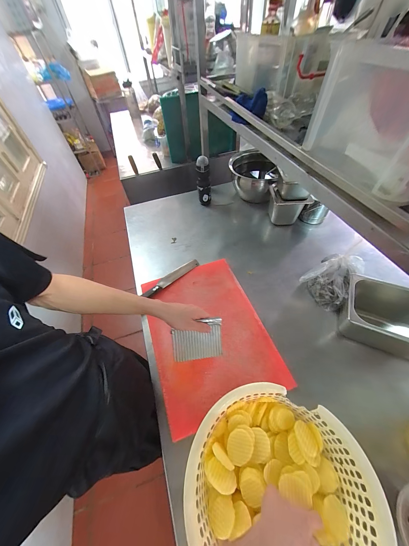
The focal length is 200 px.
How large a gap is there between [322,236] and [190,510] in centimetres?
99.6

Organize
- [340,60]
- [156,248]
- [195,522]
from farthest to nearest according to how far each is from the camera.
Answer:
[156,248] → [195,522] → [340,60]

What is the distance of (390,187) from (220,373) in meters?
0.550

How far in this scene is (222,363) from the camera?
0.590 meters

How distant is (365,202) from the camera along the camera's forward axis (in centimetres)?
32.4

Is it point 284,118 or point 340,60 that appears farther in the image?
point 284,118

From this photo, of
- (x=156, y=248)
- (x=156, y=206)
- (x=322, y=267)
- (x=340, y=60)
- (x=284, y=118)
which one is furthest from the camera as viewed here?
(x=156, y=206)

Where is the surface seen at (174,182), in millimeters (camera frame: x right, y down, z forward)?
(-193, -585, 1300)

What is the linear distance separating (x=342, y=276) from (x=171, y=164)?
50.33 inches

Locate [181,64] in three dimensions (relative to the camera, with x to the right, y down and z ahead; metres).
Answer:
(-0.103, -0.932, 0.901)

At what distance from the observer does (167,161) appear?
148.0cm

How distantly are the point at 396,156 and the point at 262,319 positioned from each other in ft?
1.794

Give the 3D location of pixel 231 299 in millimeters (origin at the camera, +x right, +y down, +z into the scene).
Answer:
(97, 95, 729)

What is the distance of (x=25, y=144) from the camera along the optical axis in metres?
1.644

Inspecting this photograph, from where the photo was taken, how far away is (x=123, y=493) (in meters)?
1.031

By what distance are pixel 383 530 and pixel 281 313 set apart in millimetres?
471

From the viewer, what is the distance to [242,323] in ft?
2.187

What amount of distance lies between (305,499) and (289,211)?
3.382ft

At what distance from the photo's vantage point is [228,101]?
671mm

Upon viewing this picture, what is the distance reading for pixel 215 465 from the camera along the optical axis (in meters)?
0.407

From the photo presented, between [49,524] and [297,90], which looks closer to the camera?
[297,90]

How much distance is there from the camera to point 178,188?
4.258ft

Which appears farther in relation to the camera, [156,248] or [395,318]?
[156,248]
